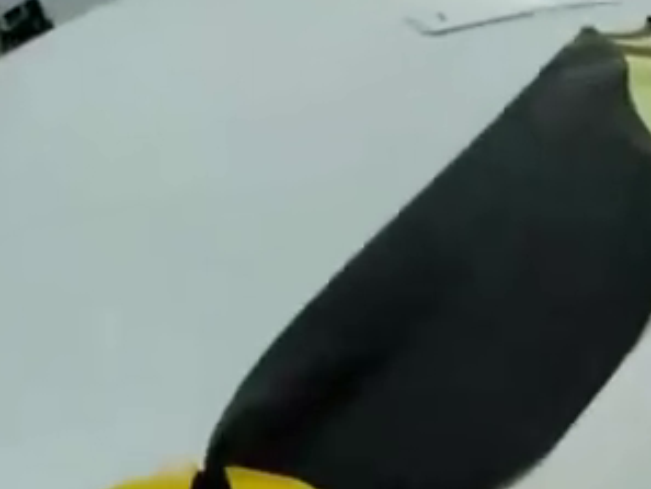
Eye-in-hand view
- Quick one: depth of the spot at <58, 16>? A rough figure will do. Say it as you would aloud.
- One hundred seventy-three centimetres
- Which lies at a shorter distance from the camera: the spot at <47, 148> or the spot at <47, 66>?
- The spot at <47, 148>
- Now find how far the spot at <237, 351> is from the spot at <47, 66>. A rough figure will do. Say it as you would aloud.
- Sixty-two centimetres
